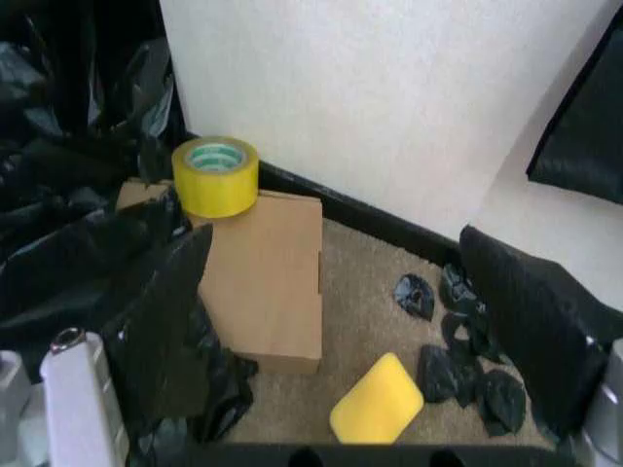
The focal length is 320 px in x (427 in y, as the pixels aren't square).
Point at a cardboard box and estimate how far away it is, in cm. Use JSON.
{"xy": [268, 268], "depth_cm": 43.1}
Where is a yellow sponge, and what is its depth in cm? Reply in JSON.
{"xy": [377, 412], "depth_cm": 40.2}
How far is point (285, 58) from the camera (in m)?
0.388
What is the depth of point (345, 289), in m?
0.493
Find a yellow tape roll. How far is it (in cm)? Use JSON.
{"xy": [215, 175], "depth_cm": 41.0}
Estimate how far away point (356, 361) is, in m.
0.448
